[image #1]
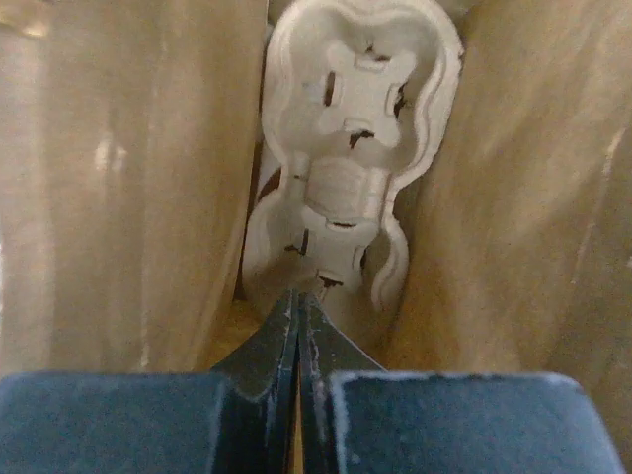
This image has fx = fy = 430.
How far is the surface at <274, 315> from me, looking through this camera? 0.112 meters
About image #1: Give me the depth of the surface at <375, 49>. 0.167 meters
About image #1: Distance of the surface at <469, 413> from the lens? 0.032 meters
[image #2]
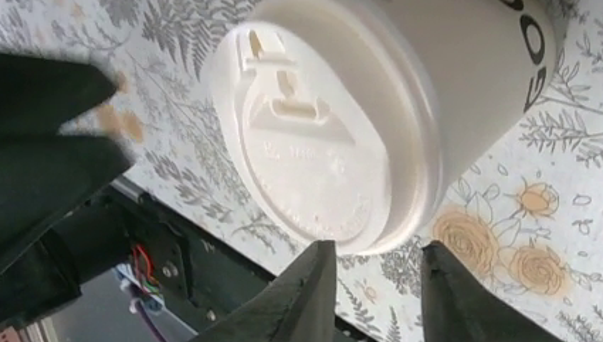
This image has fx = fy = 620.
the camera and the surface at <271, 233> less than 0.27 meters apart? nope
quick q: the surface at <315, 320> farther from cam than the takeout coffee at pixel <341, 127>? nope
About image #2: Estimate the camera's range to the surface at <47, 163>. 0.165 meters
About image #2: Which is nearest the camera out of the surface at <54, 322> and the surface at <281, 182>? the surface at <281, 182>
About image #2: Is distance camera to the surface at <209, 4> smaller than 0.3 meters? nope
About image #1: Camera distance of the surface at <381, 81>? 0.170 meters
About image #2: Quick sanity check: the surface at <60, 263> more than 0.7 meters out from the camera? nope
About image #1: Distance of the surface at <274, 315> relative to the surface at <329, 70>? 0.106 meters
